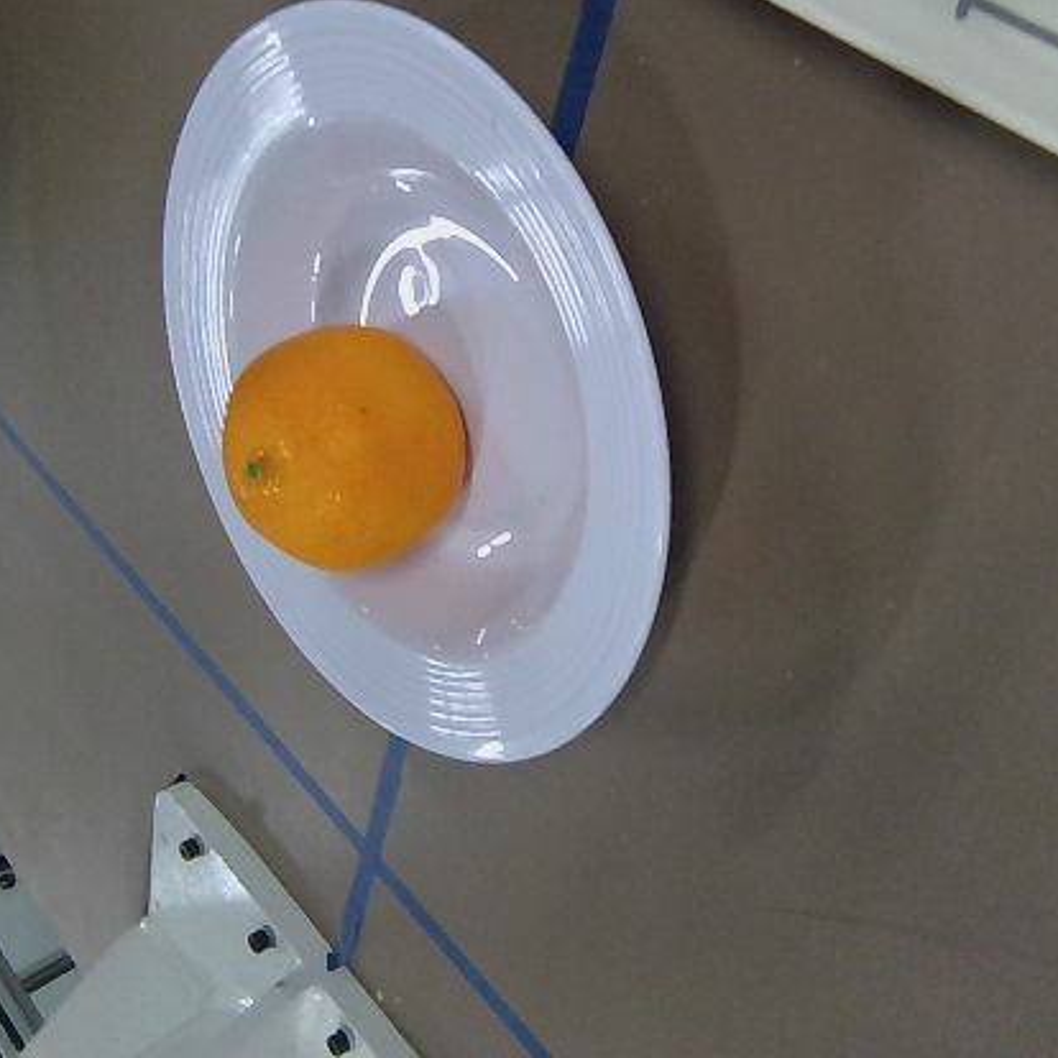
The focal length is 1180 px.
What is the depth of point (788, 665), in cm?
30.2
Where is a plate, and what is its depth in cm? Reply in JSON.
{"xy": [366, 177], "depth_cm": 33.9}
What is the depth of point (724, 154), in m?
0.27
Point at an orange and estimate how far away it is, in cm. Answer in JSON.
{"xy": [343, 433], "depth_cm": 32.5}
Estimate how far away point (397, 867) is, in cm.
47.0
